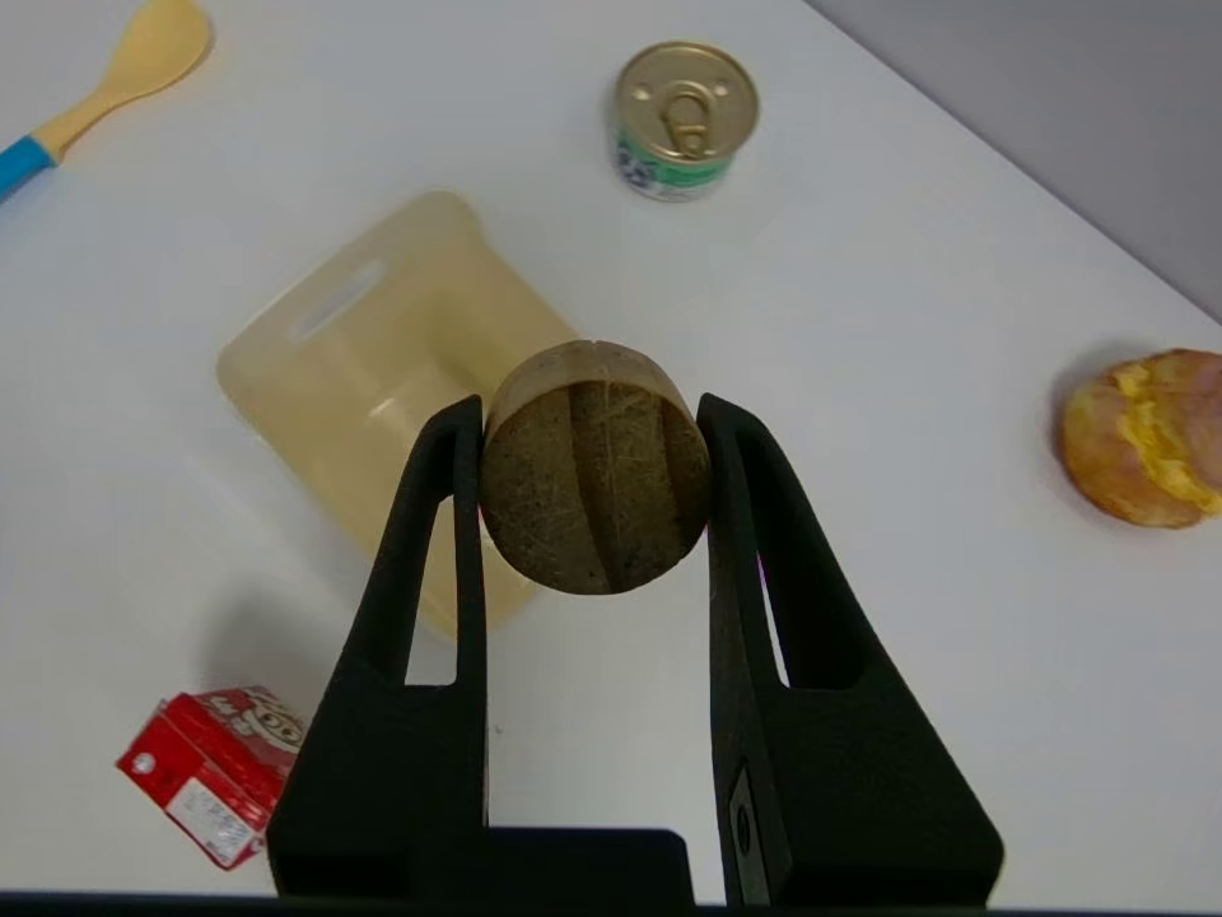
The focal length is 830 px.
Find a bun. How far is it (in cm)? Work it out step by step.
Location: (1176, 437)
Opposite edges: (1153, 354), (1196, 523)
Apparent size = sqrt((1196 - 1153)^2 + (523 - 354)^2) = 174 px
Real size: about 7.4 cm
Depth = focal length * real size / apparent size = 830 * 7.4 / 174 = 35.3 cm
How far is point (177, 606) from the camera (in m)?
0.346
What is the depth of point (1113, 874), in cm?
33.6
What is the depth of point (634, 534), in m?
0.093
